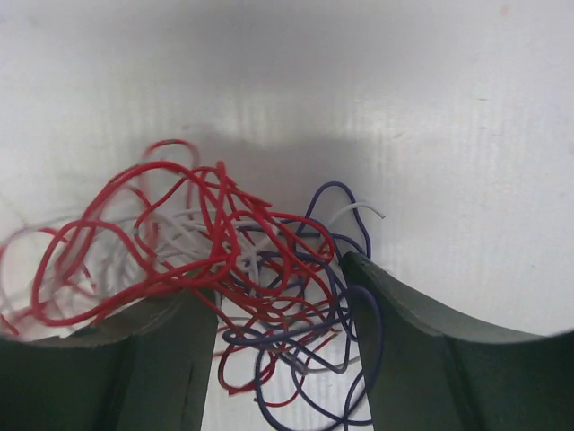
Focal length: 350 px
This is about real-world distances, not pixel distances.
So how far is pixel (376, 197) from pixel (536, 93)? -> 0.072 m
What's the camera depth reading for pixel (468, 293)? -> 0.158 m
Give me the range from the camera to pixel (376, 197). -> 0.147 m
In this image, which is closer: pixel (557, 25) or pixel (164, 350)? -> pixel (164, 350)
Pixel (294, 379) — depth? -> 0.170 m
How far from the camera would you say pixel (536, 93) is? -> 0.133 m
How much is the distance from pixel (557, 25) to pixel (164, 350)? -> 0.168 m
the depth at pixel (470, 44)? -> 0.129 m
